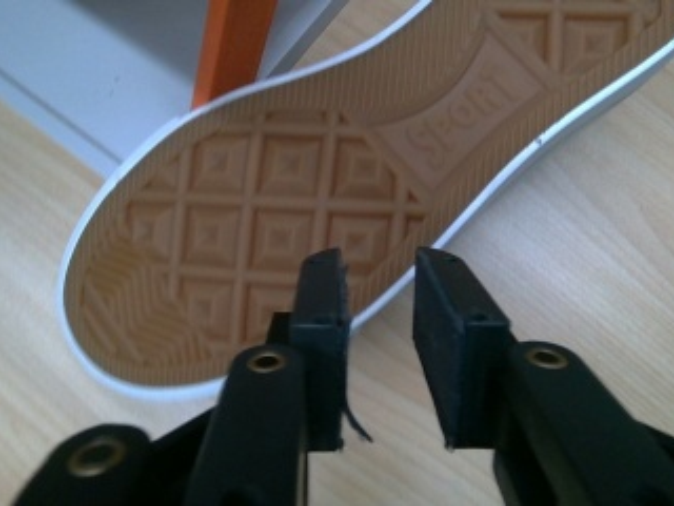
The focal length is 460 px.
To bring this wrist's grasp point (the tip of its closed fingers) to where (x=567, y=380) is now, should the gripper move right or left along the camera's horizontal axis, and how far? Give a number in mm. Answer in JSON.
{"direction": "right", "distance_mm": 24}

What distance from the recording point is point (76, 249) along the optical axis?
0.162m

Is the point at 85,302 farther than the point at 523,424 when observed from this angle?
Yes

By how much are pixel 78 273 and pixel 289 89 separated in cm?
9.8

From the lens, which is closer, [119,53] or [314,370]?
[314,370]

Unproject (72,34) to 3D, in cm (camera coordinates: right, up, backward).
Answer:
(-12.1, 10.0, -20.8)

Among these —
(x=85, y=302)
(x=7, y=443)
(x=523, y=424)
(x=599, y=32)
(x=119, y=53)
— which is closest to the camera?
(x=523, y=424)

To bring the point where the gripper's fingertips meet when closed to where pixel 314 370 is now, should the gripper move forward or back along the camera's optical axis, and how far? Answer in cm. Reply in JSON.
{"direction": "back", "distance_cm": 3.6}

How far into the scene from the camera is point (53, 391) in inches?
7.41

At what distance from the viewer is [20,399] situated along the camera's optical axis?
0.187m

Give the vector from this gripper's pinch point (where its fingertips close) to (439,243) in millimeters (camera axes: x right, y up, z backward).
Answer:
(21, 11, -26)

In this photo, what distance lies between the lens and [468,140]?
0.142 meters

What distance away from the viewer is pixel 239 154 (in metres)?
0.149

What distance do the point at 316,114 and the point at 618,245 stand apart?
0.489ft

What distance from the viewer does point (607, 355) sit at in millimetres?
194

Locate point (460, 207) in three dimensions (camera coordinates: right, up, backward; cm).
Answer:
(3.7, 1.4, -13.9)

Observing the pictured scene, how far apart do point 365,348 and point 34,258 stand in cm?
14.8

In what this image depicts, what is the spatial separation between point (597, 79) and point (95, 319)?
182 mm

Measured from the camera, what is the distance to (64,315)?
16.5 centimetres

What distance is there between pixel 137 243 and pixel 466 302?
0.388 ft

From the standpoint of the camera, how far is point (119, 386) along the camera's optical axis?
0.160 metres

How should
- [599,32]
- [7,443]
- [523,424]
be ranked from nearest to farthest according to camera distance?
1. [523,424]
2. [599,32]
3. [7,443]

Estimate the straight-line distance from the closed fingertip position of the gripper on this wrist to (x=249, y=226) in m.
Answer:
0.054

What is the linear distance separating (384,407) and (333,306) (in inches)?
4.88

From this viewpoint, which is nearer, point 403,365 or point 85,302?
point 85,302

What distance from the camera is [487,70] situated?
143mm

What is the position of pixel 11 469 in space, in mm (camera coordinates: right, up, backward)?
(-131, -87, -183)
